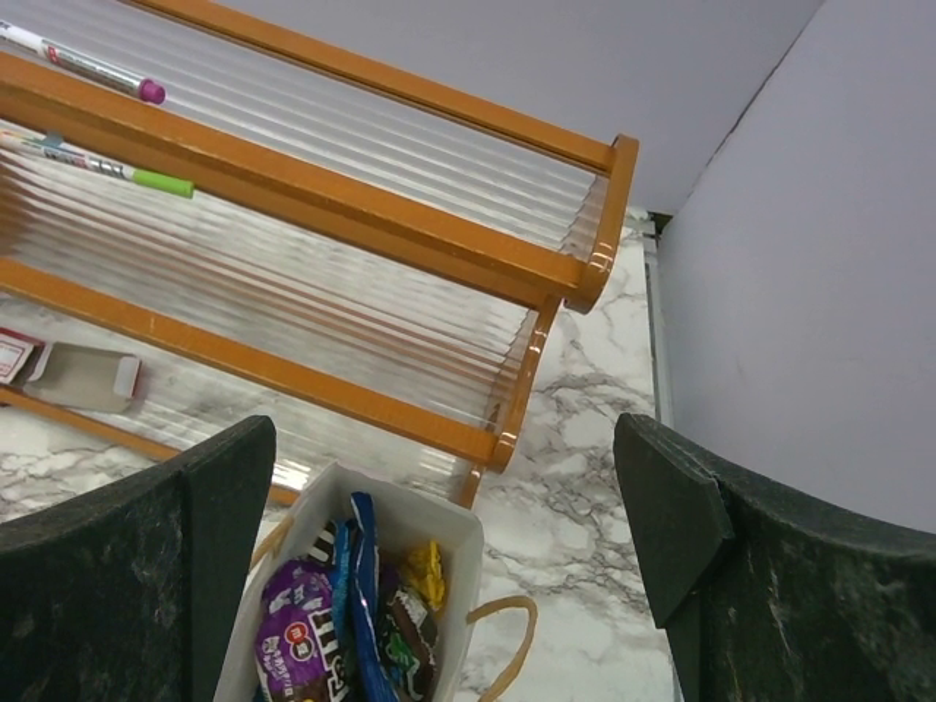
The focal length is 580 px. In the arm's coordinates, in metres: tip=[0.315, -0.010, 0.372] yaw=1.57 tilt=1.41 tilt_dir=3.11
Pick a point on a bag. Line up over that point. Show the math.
Bag: pixel (411, 518)
Going straight down, the gripper lands at: (393, 577)
Offset right in the image ≈ 0.008 m
Offset up in the image ≈ 0.029 m
Image right, in the arm's axes = (cos(yaw), sin(yaw)) = (cos(1.57), sin(1.57)) = (0.001, 1.000)
Image up, in the arm's axes = (-sin(yaw), cos(yaw)) = (-1.000, 0.001)
Move = offset right × image right + offset up × image up = 0.008 × (0.001, 1.000) + 0.029 × (-1.000, 0.001) = (-0.029, 0.008) m
Goal = tip + move = (0.315, -0.010) + (-0.029, 0.008) = (0.286, -0.002) m
Distance to move = √((-0.029)² + 0.008²) = 0.030 m
Lined up before the move (within 0.02 m)? 0.030 ≥ 0.02, so no
